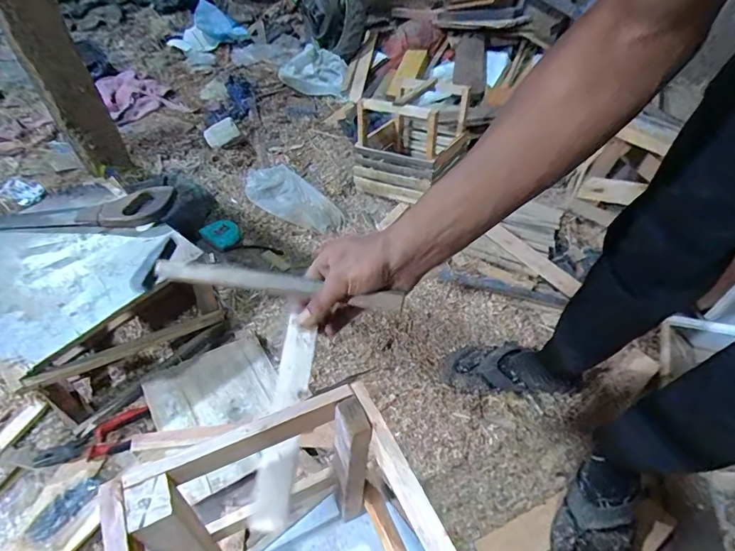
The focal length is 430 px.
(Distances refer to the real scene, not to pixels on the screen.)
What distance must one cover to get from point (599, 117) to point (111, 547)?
426mm

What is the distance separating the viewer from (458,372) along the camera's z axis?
85.5 cm

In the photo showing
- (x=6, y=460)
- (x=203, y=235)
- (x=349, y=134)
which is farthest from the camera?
(x=349, y=134)

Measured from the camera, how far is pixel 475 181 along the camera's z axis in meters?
0.37

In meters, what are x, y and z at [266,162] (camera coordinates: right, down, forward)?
(-0.291, -0.326, 1.253)

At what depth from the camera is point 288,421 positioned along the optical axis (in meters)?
0.29

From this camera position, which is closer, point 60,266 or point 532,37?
point 60,266

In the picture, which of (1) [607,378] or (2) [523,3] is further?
(2) [523,3]

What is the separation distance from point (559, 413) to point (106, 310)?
2.638ft

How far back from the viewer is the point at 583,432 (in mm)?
808

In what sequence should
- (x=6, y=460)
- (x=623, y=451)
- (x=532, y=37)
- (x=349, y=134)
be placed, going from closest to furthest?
(x=623, y=451) < (x=6, y=460) < (x=349, y=134) < (x=532, y=37)

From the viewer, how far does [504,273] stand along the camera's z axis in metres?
1.02

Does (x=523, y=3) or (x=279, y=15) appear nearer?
(x=523, y=3)

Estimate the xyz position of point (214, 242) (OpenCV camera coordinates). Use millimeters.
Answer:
(-350, -75, 991)

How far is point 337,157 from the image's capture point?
1.31m

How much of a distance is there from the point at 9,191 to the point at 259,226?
0.61m

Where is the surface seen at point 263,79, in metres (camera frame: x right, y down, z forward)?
(-0.374, -0.703, 1.557)

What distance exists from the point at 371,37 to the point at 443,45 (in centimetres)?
27.9

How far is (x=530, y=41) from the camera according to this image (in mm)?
1554

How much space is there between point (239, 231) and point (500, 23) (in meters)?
1.25

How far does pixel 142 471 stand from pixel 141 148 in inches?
44.64

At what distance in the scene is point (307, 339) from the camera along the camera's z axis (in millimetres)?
402

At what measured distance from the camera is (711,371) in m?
0.53
